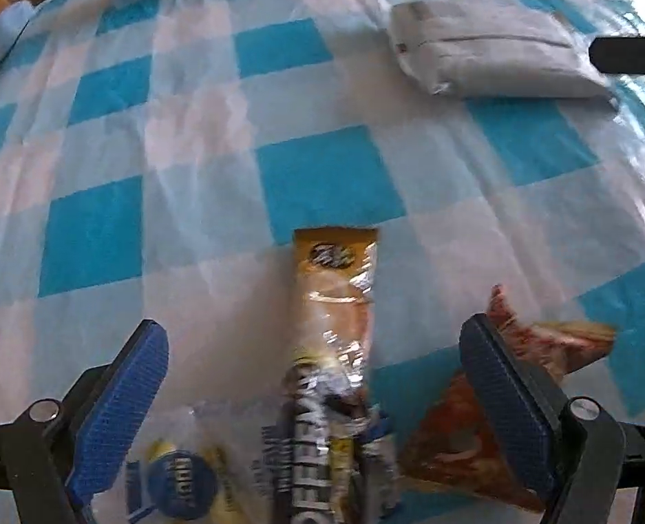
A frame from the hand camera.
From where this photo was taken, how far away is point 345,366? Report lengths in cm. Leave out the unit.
12.1

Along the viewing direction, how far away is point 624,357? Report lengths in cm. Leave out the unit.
13.7

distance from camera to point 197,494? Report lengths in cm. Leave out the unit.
11.2

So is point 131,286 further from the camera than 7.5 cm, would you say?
Yes.

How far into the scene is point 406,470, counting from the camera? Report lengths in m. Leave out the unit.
0.124

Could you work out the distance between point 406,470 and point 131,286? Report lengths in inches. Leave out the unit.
5.0

